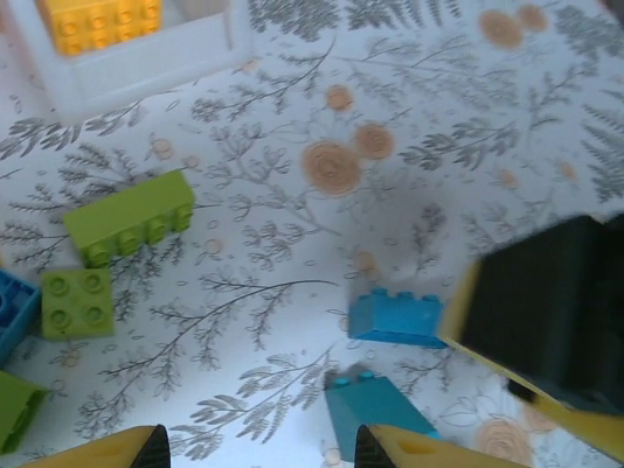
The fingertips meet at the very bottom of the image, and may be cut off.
finger-to-orange block at pixel <98, 21> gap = 261 mm
